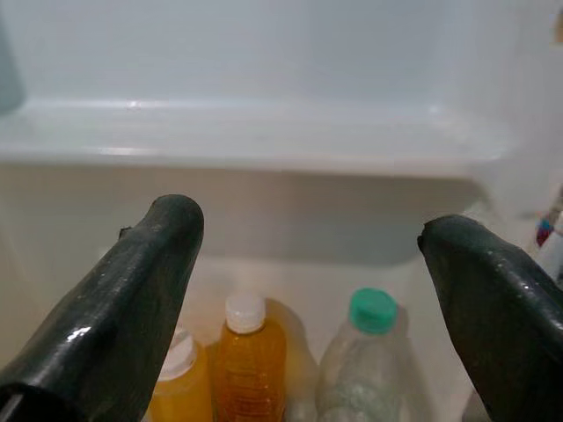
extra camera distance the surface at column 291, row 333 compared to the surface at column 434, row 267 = 17cm
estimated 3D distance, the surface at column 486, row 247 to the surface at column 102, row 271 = 8cm
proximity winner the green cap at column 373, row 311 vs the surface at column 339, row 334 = the green cap at column 373, row 311
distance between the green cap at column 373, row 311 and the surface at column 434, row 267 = 13cm
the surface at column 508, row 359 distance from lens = 7cm
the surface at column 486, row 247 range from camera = 8cm
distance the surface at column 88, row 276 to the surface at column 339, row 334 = 22cm
